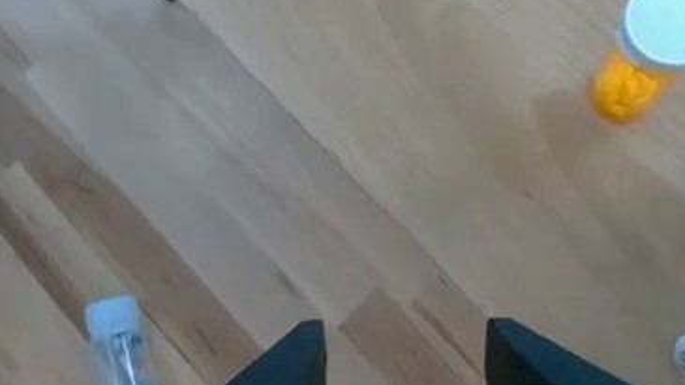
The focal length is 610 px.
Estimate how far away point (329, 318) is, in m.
0.39
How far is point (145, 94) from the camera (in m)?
0.42
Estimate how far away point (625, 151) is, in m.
0.22
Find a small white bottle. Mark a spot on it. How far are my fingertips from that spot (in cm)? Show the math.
Where the fingertips would meet: pixel (415, 342), depth: about 10.9 cm
Small white bottle: pixel (113, 320), depth: about 38.4 cm
Ahead = object depth - fingertip depth = 38.4 - 10.9 = 27.5 cm
Right of the fingertips: about -16.5 cm
Down from the fingertips: about 3.3 cm
Straight-line distance = sqrt(ahead^2 + right^2 + down^2) = sqrt(27.5^2 + (-16.5)^2 + 3.3^2) = 32.2 cm
